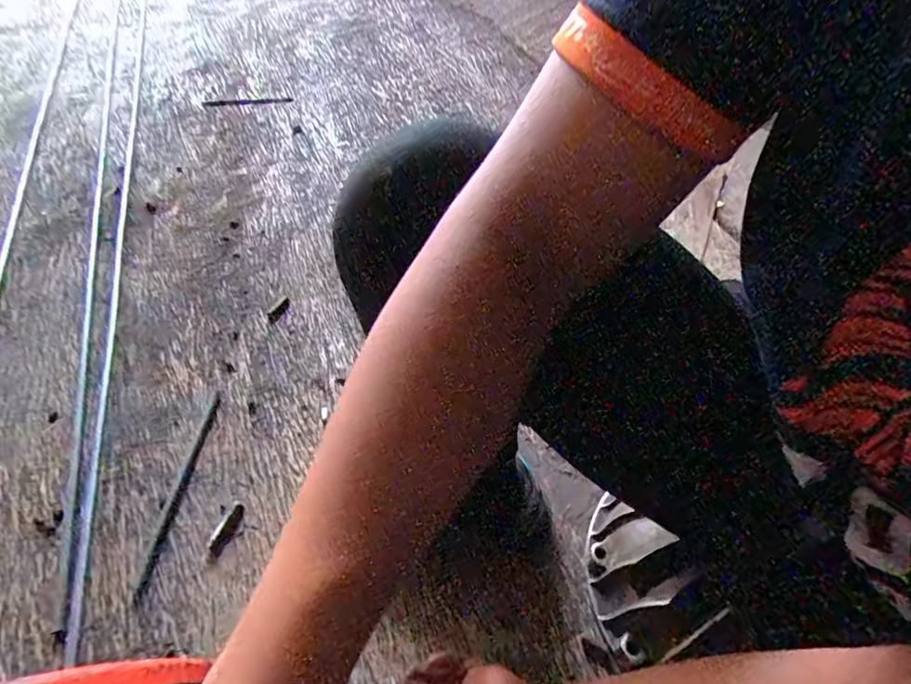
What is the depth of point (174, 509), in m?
0.68
